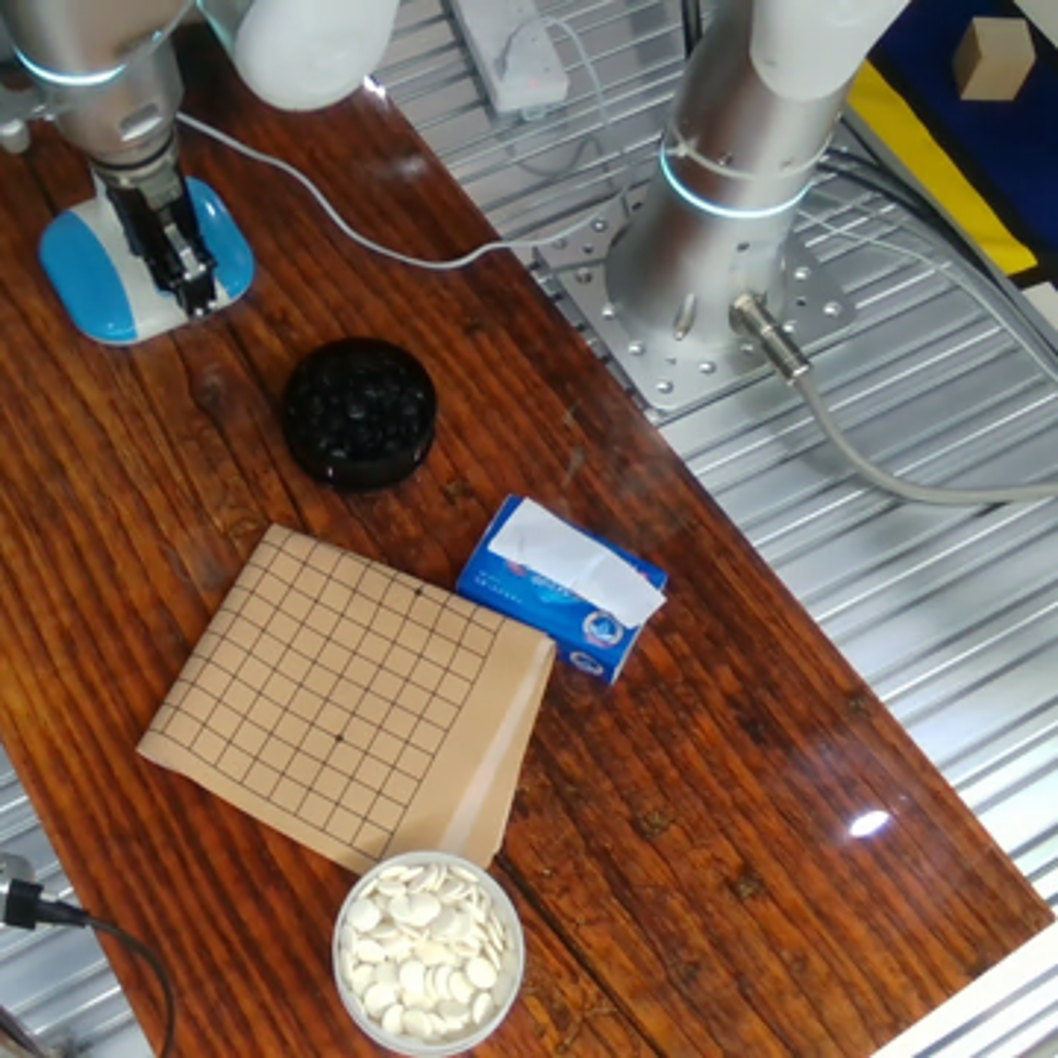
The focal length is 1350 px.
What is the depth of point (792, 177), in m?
1.044
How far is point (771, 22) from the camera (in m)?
0.899
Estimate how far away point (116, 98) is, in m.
0.894
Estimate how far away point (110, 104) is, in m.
0.896
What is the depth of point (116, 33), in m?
0.849
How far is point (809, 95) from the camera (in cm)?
96.6
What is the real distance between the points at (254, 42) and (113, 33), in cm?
12.4
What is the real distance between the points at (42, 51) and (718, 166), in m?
0.507
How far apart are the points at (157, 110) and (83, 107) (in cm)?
5.1
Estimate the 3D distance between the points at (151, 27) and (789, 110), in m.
0.454
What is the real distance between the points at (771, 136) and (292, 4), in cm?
41.3
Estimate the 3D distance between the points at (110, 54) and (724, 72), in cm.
43.6
